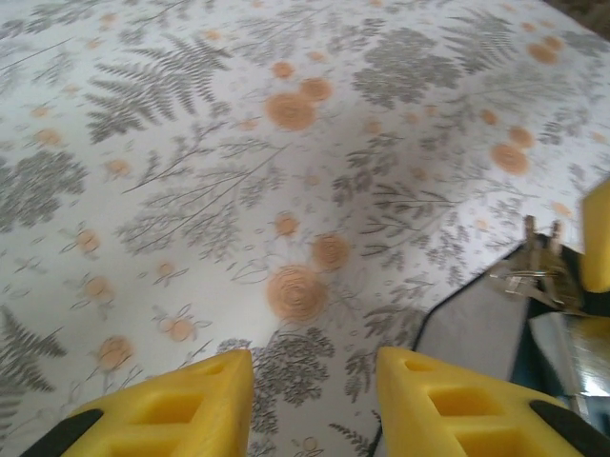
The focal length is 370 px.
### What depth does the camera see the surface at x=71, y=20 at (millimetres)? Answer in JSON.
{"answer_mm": 343}

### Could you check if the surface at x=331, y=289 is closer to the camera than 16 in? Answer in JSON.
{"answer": true}

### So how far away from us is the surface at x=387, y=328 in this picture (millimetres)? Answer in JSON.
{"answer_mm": 256}

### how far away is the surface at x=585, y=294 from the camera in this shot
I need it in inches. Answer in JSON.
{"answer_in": 5.2}

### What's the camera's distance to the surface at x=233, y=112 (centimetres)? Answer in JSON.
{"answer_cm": 32.5}

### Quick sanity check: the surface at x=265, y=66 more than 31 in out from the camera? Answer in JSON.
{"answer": false}

